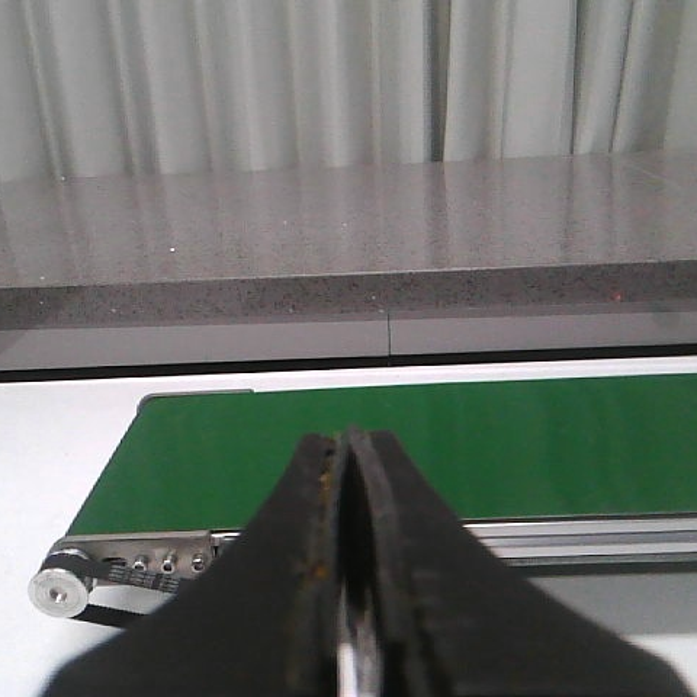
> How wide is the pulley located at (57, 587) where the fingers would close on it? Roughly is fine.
roughly 3cm
